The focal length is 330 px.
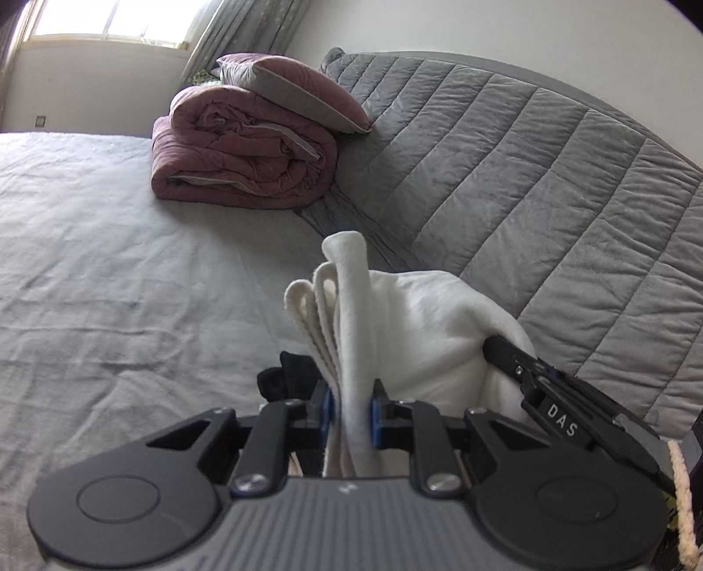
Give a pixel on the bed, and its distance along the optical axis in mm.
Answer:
[110,245], 475 mm

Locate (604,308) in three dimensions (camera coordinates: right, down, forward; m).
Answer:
(0.407, -0.001, 0.401)

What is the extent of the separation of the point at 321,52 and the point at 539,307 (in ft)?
5.803

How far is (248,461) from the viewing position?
6.7cm

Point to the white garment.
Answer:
[408,333]

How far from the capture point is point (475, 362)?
7.55 inches

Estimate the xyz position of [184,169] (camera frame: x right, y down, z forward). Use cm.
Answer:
(-40.7, -35.2, 69.7)

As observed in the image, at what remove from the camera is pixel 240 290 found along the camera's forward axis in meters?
0.544

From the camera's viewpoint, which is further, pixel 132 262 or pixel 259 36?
pixel 259 36

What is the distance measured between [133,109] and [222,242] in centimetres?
192.6

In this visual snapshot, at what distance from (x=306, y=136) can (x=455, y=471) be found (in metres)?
0.944

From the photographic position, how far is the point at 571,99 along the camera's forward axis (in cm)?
47.5

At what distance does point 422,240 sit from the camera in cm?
68.0

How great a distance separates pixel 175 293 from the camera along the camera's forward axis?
0.466m

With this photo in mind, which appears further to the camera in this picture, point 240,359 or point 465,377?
point 240,359

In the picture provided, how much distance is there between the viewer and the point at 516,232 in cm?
53.9

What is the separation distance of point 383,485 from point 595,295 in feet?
1.744

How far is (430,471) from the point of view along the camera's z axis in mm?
64

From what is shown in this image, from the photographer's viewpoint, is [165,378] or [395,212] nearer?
[165,378]
